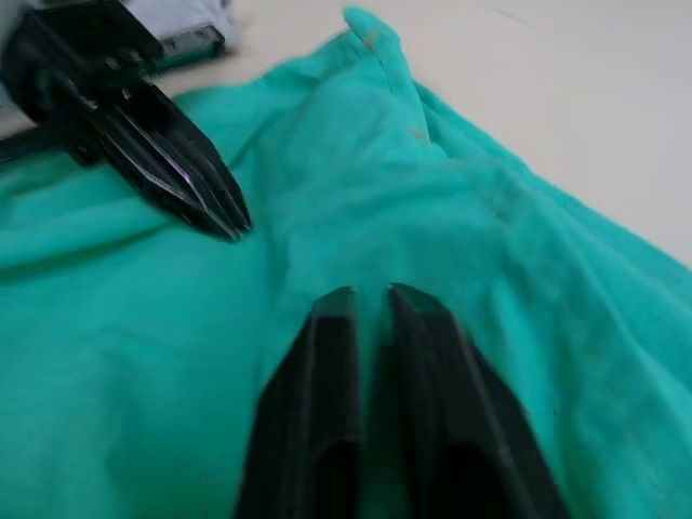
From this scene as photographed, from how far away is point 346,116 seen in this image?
158 millimetres

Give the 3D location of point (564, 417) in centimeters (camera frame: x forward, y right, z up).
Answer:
(7.5, 3.9, -2.9)

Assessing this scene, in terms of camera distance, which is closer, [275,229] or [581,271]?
[581,271]

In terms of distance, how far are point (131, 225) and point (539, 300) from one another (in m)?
0.13

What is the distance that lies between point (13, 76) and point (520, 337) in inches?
7.74

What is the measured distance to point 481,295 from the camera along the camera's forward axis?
97 millimetres

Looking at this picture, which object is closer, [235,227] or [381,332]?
[381,332]

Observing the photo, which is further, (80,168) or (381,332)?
(80,168)

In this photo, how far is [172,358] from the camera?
0.370 ft

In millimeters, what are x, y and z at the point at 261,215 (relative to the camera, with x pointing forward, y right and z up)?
(151, -30, 15)

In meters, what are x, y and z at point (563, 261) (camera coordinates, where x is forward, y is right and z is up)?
(0.094, 0.049, -0.001)

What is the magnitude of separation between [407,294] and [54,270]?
12.1 centimetres

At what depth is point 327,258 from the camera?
11.7cm

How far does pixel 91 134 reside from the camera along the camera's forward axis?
157 millimetres

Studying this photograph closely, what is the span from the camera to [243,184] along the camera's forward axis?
0.17 metres

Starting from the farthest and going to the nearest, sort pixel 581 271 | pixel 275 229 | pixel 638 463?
pixel 275 229 → pixel 581 271 → pixel 638 463

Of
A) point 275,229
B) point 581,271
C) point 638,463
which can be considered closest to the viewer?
point 638,463

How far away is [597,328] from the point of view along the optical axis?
0.08 meters

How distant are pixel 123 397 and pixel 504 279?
9.6 centimetres

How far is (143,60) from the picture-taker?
0.499 ft

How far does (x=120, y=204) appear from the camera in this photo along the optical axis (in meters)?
0.15

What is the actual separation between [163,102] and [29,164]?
0.07 meters

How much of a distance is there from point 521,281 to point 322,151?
0.09 m
